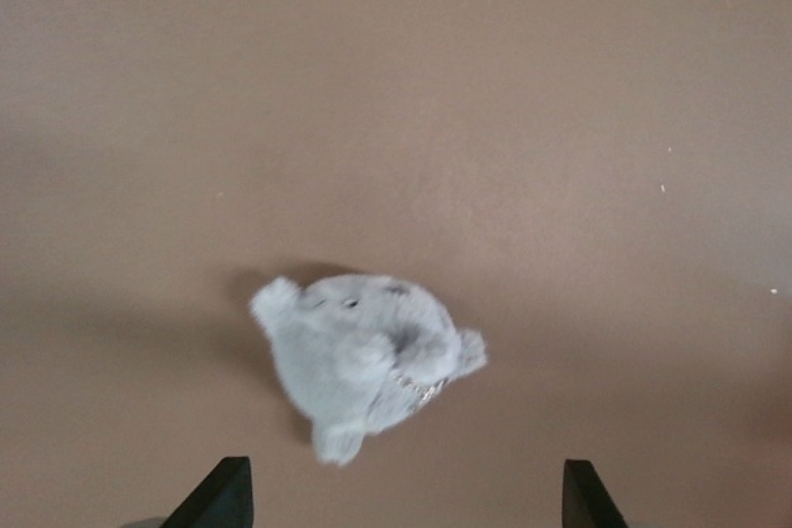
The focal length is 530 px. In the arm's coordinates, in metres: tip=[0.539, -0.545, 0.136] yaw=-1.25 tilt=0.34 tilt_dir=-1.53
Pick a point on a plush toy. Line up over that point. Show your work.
Plush toy: at (368, 345)
Where the gripper would land: (364, 405)
Offset right in the picture ≈ 0.003 m
Offset up in the picture ≈ 0.028 m
Picture right, in the arm's axes = (cos(yaw), sin(yaw)) = (cos(-1.25), sin(-1.25)) = (0.315, -0.949)
Picture up, in the arm's axes = (-sin(yaw), cos(yaw)) = (0.949, 0.315)
Move = offset right × picture right + offset up × picture up = 0.003 × (0.315, -0.949) + 0.028 × (0.949, 0.315) = (0.028, 0.006) m
Goal = tip + move = (0.539, -0.545) + (0.028, 0.006) = (0.567, -0.539) m
Length of the move = √(0.028² + 0.006²) = 0.029 m
Lined up before moving (within 0.02 m)? 0.029 ≥ 0.02, so no
